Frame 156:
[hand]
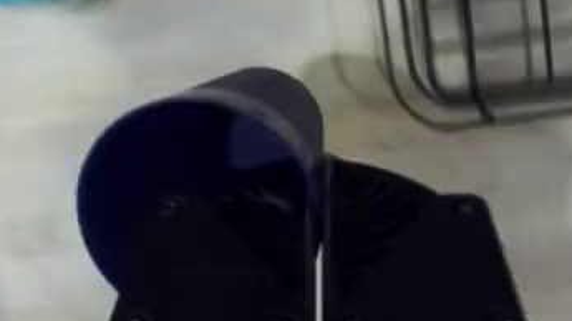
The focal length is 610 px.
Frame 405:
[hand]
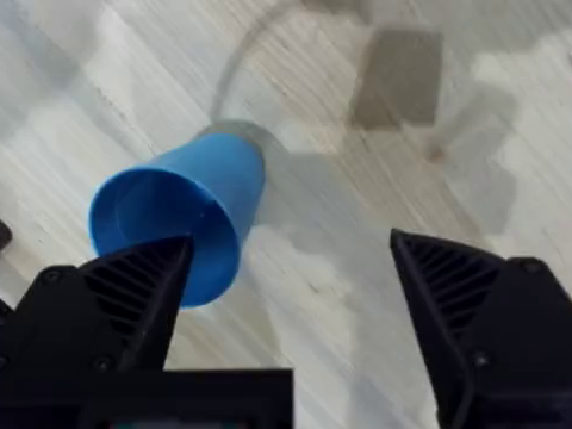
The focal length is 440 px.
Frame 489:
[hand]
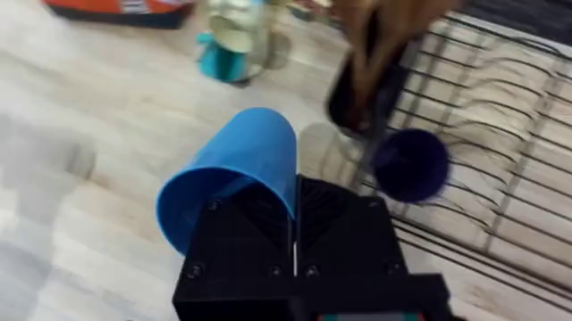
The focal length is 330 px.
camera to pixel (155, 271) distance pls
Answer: 48.3 centimeters
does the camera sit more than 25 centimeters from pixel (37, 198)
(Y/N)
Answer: Y
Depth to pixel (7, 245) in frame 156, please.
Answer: 44.8 centimeters
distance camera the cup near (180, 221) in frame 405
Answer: 28.6 centimeters
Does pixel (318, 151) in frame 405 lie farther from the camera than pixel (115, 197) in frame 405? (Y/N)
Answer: Y
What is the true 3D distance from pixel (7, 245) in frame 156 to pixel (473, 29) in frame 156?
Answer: 35.4 centimeters
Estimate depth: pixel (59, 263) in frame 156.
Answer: 44.0 centimeters
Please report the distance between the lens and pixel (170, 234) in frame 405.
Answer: 27.3 centimeters
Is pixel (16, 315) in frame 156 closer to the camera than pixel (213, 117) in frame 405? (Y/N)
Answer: N
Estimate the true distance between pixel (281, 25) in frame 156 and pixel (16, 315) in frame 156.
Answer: 28.2 centimeters
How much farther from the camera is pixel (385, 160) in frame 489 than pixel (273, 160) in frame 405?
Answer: 14.2 centimeters
